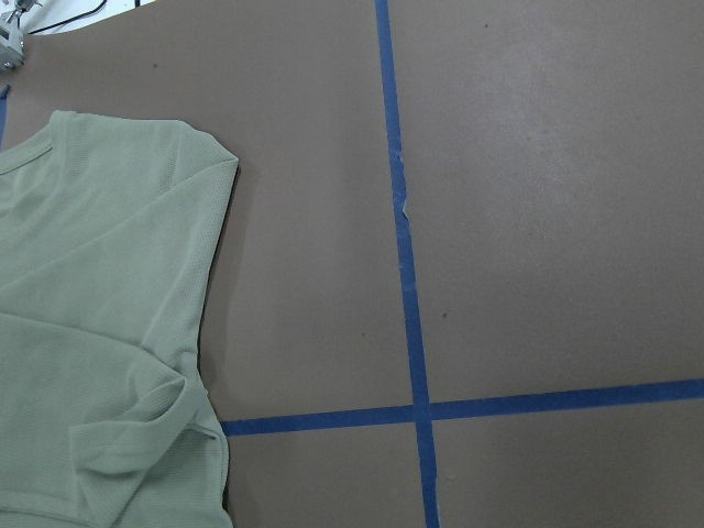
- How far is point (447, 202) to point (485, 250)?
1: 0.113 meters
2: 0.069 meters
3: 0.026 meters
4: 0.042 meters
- 4
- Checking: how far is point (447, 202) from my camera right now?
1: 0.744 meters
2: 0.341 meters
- 2
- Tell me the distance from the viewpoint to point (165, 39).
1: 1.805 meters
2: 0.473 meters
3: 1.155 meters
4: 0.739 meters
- 2
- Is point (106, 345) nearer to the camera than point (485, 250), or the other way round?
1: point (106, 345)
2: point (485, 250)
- 2
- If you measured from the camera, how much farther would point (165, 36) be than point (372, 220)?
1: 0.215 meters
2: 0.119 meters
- 2
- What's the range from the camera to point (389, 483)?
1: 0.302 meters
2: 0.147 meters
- 1
